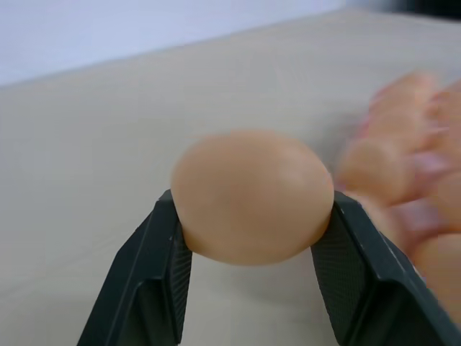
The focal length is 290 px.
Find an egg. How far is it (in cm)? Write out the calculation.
Pixel: (252, 190)
Endpoints: (173, 197), (333, 197)
Span in the image = 333 - 173 = 160 px
Physical span ~ 4.3 cm
Depth = focal length * physical span / span in the image = 290 * 4.3 / 160 = 7.8 cm
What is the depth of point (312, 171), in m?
0.077
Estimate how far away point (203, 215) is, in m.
0.072
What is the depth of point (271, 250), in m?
0.071
